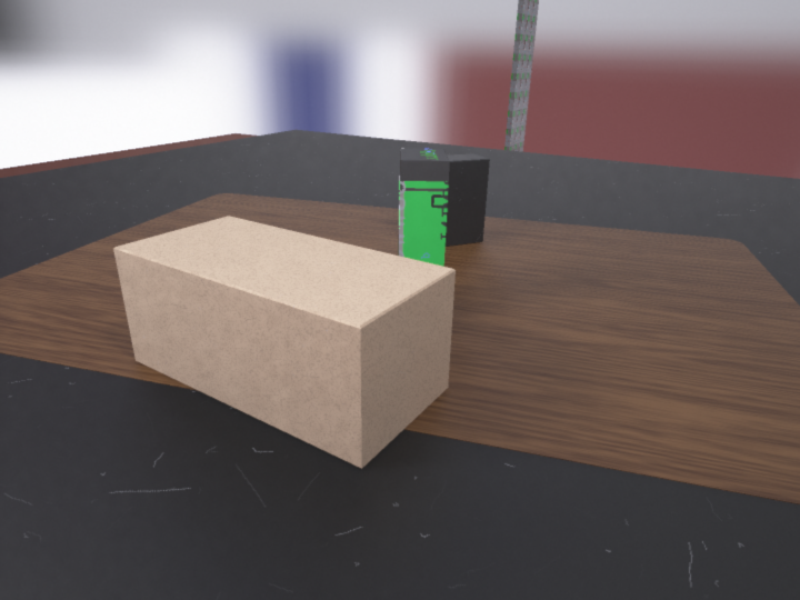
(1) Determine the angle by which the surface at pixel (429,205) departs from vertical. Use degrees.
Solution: 0
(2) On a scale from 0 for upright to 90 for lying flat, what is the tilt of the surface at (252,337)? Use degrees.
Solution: 0
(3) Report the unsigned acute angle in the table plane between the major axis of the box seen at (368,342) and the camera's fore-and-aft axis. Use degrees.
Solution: 57
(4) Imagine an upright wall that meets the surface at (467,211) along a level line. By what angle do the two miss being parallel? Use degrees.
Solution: 0
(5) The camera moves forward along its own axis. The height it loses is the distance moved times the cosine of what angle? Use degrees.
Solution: 66
